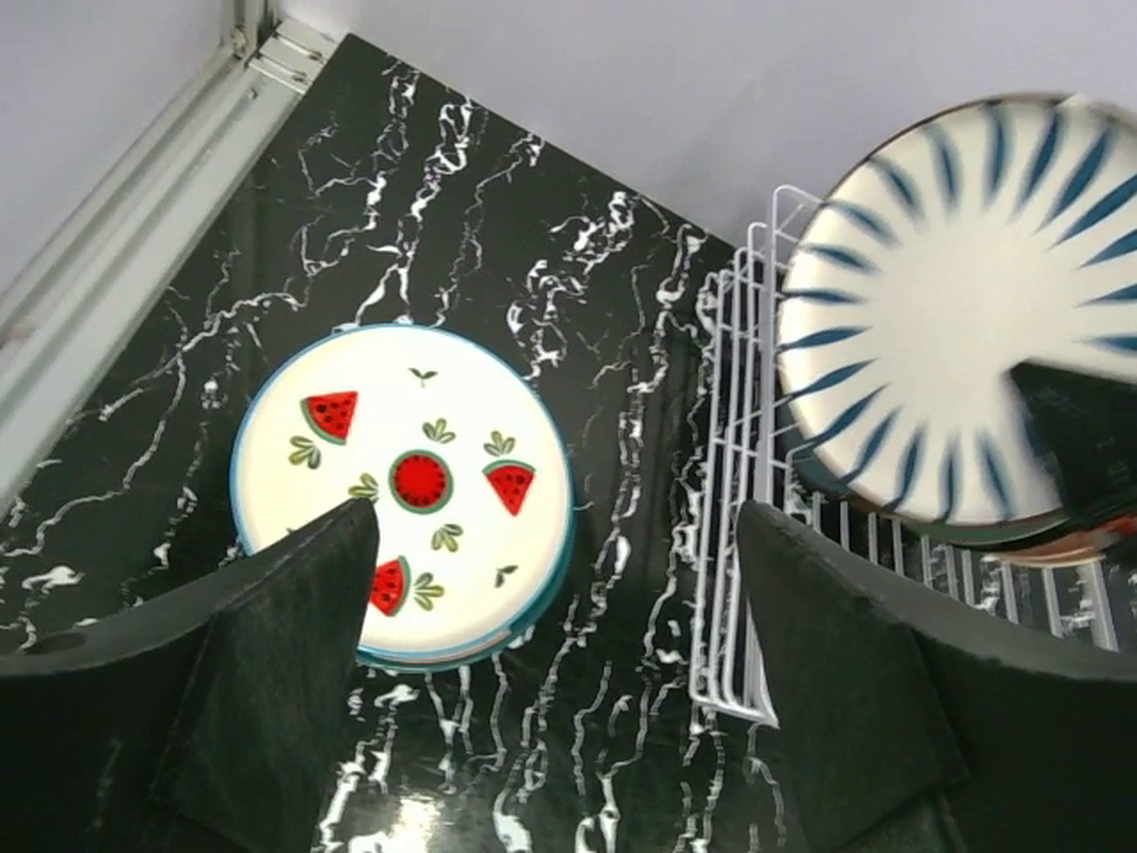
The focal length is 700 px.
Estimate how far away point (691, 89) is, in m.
0.545
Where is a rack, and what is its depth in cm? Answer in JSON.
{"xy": [1079, 603], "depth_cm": 67.9}
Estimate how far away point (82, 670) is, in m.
0.061
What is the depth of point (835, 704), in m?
0.100
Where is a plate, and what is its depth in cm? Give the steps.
Position in the image: (972, 253)
Edges: (957, 109), (957, 523)
Apparent size = 523 − 109 = 414 px
Real size ≈ 20.6 cm
Distance from the camera = focal length × real size / apparent size = 700 × 20.6 / 414 = 34.8 cm
